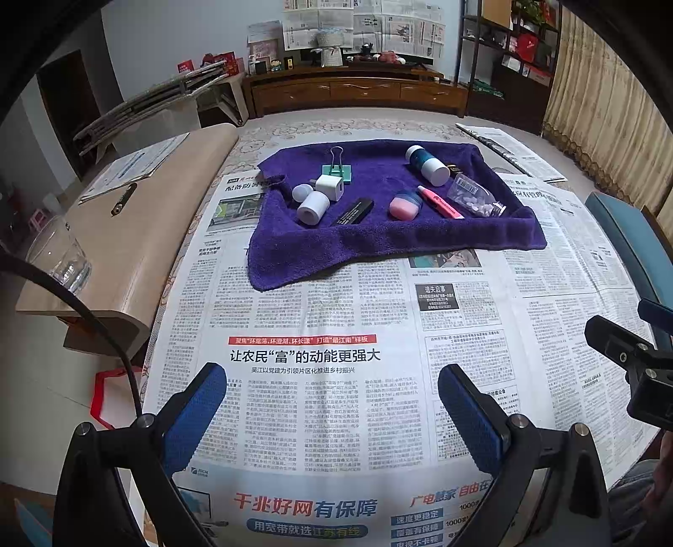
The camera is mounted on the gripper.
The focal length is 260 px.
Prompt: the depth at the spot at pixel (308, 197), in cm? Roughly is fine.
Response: Around 29 cm.

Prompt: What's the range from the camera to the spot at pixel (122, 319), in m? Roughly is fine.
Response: That's 0.22 m.

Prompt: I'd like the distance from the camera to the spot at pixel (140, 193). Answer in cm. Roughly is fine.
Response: Depth: 32 cm.

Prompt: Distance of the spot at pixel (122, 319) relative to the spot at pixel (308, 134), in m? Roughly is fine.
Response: Around 0.48 m, point to point.

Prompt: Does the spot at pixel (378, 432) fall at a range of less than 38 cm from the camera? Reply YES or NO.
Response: YES.

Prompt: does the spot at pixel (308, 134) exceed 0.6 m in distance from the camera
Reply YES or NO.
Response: NO.

